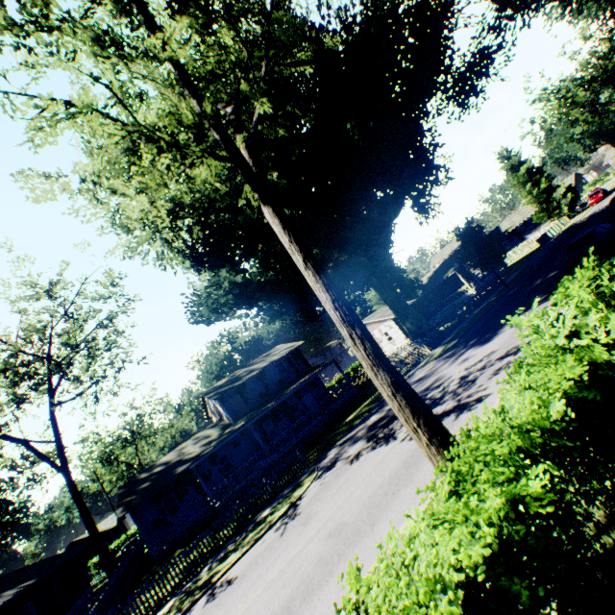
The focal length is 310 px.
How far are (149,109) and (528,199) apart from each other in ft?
189

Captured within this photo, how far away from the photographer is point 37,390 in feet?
96.5

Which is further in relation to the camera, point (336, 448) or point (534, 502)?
point (336, 448)

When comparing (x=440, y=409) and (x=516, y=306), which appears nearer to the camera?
(x=440, y=409)

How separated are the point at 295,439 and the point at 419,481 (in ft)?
60.5

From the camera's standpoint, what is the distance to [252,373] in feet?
104

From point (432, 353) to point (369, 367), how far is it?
19.2 metres

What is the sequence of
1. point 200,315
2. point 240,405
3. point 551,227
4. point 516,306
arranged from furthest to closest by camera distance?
point 551,227 > point 240,405 > point 200,315 > point 516,306

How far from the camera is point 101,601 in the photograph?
712 inches

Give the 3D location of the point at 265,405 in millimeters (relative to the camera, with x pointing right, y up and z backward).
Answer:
(-3825, -8926, -28141)

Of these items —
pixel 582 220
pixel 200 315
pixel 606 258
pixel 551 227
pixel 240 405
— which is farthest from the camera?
pixel 551 227

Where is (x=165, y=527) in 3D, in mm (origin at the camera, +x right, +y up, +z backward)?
(-11199, -17349, -24297)

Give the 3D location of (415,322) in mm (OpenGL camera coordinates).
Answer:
(9943, -1370, -28281)

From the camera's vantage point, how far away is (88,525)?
2856 centimetres

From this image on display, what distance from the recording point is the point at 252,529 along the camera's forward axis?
49.0 feet

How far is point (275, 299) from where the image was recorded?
2300 centimetres

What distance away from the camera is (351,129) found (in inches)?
1088

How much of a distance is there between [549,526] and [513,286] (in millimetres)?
30606

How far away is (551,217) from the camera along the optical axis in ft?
165

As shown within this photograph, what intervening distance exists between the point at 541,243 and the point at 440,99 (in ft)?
88.5

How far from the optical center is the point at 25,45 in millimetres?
5145

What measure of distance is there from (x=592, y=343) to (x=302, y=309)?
22750mm

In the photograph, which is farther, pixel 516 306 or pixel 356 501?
pixel 516 306
